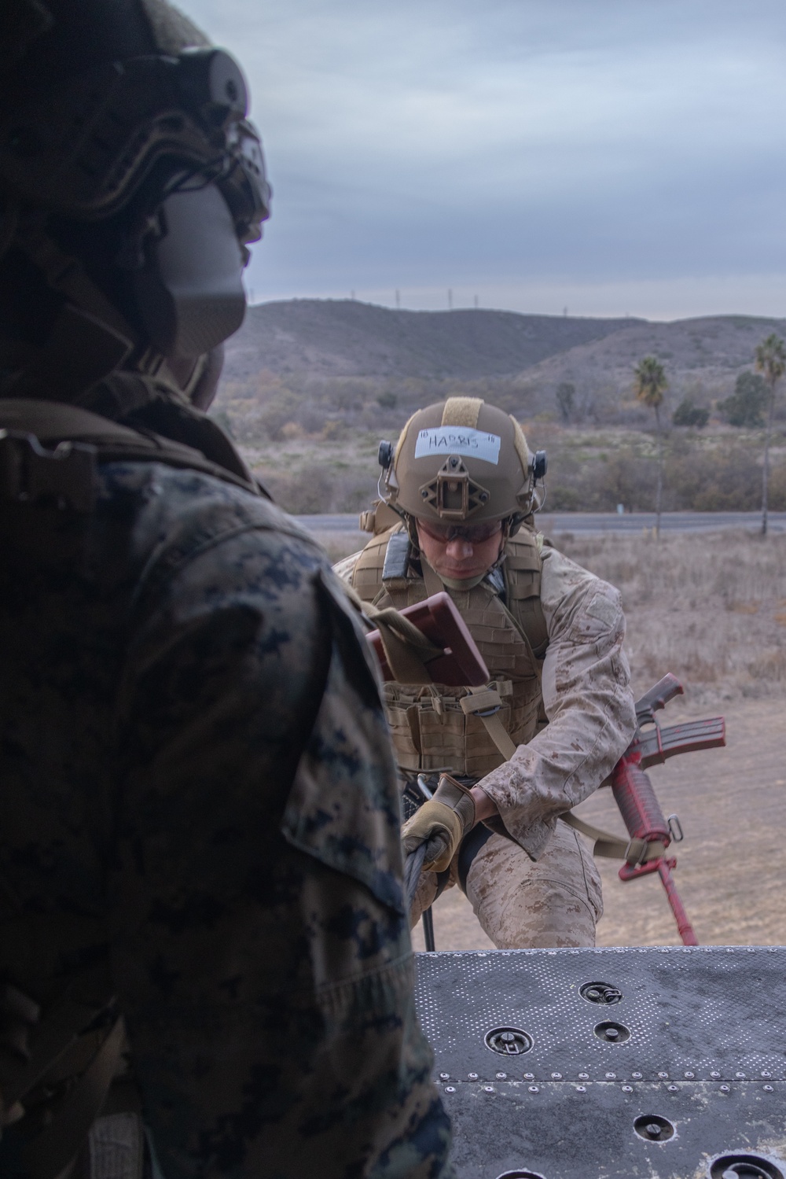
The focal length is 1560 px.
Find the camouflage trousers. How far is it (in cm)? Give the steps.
Position in the image: (528, 891)
Edge pixels: (417, 889), (599, 893)
Span in the image = √((599 - 417)² + (893 - 889)²) = 182 px
Real span ≈ 27.1 cm
Depth = focal length · real span / span in the image = 1560 · 27.1 / 182 = 232.3 cm
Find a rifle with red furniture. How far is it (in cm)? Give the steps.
Position in the image: (644, 793)
Edge pixels: (665, 677), (684, 943)
Span in the image = √((684 - 665)² + (943 - 677)²) = 267 px
Real span ≈ 41.2 cm
Depth = focal length · real span / span in the image = 1560 · 41.2 / 267 = 240.7 cm
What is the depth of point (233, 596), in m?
1.220
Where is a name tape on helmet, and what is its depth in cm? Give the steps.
Position in the image: (458, 442)
Edge pixels: (417, 440), (498, 446)
Span in the image = √((498 - 417)² + (446 - 440)²) = 81 px
Real span ≈ 12.8 cm
Depth = focal length · real span / span in the image = 1560 · 12.8 / 81 = 246.5 cm
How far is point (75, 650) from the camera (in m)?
1.229
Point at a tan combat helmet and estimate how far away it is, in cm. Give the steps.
Position in the image: (462, 466)
Edge pixels: (380, 460), (545, 470)
Span in the image = √((545 - 380)² + (470 - 460)²) = 165 px
Real span ≈ 26.0 cm
Depth = focal length · real span / span in the image = 1560 · 26.0 / 165 = 245.8 cm
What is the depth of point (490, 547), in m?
2.492
